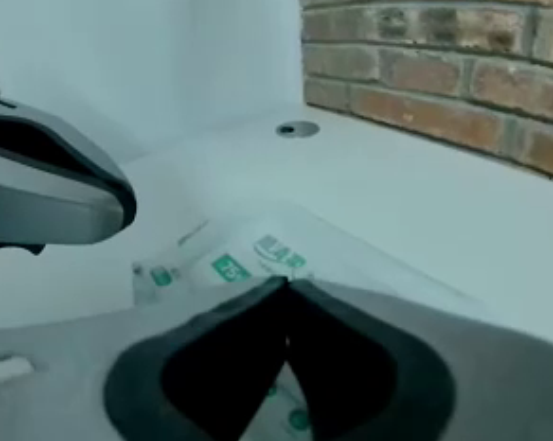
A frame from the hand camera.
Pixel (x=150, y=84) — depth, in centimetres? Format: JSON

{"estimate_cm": 36.8}

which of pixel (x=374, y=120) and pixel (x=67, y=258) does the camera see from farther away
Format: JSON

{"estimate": "pixel (x=374, y=120)"}

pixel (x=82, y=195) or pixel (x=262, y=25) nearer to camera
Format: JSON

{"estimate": "pixel (x=82, y=195)"}

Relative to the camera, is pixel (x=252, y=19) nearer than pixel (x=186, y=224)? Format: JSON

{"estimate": false}

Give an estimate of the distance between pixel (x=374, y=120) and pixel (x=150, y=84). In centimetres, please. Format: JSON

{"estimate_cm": 35.0}

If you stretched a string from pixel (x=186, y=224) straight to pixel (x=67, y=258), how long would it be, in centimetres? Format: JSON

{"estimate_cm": 12.0}

